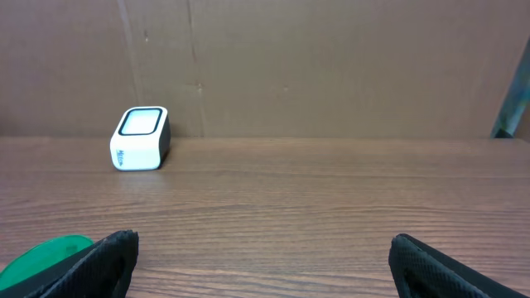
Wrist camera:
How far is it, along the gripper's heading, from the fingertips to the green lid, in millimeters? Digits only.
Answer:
98
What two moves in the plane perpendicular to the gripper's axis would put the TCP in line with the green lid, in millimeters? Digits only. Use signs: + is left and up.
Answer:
[174, -101]
